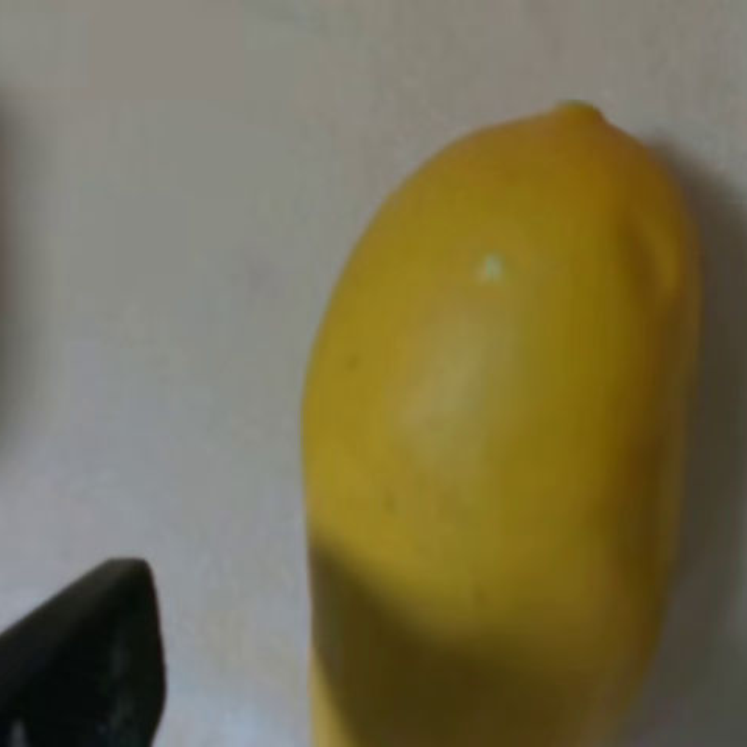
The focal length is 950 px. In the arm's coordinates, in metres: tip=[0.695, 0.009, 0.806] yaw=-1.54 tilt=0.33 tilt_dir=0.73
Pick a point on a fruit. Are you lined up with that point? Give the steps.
Fruit: at (505, 357)
Going straight down, the gripper lands at: (528, 583)
Gap right in the picture ~ -0.003 m
Gap up in the picture ~ 0.031 m
Picture right, in the arm's axes = (cos(yaw), sin(yaw)) = (cos(-1.54), sin(-1.54)) = (0.031, -1.000)
Picture up, in the arm's axes = (-sin(yaw), cos(yaw)) = (1.000, 0.031)
Move = gap right * picture right + gap up * picture up = -0.003 * (0.031, -1.000) + 0.031 * (1.000, 0.031) = (0.031, 0.004) m
Goal = tip + move = (0.695, 0.009) + (0.031, 0.004) = (0.726, 0.013) m
Distance to move = sqrt(0.031**2 + 0.004**2) = 0.031 m
Lined up (within 0.02 m)? 0.031 >= 0.02, so no
